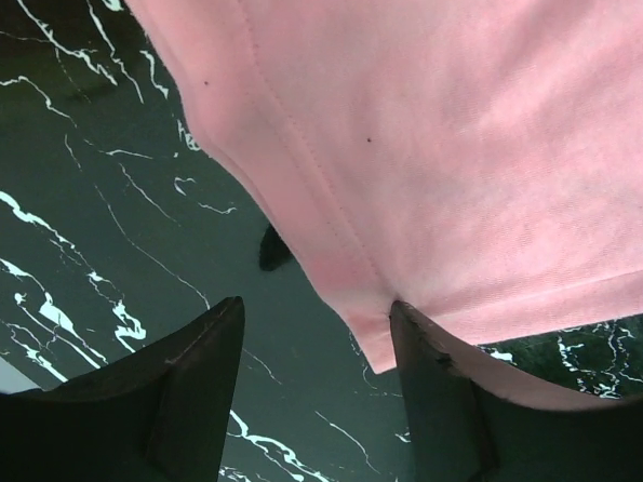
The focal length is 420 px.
- Estimate the straight-line distance from the gripper tips to the pink cloth seen at [455, 156]. Use cm.
- approximately 7 centimeters
